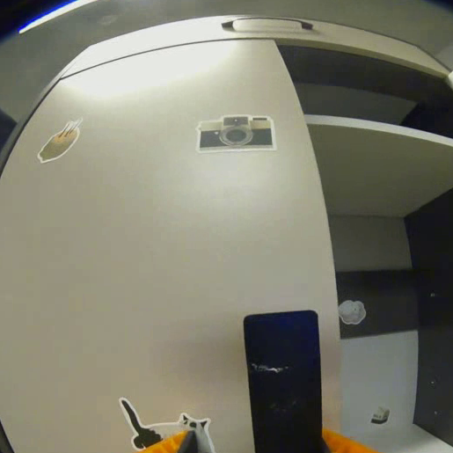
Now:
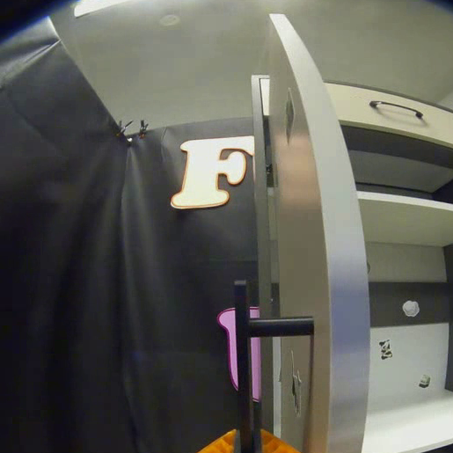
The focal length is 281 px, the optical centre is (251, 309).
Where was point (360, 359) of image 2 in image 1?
moved
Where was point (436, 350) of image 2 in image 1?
[400, 372]
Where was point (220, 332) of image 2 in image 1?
hidden
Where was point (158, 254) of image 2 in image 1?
hidden
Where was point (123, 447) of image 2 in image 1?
out of view
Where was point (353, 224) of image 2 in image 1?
moved
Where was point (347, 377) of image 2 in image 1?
moved
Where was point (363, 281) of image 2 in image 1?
moved
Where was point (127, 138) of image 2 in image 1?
hidden
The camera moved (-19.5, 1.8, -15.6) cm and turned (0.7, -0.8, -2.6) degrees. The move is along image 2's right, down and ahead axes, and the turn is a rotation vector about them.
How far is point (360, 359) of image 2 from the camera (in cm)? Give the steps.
In image 1: it moved, so can't triangulate
Depth by eye ~ 9.3 cm
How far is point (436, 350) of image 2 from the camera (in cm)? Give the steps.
In image 1: (400, 372)
Lens distortion: too large to triangulate
Depth by eye ~ 56.4 cm
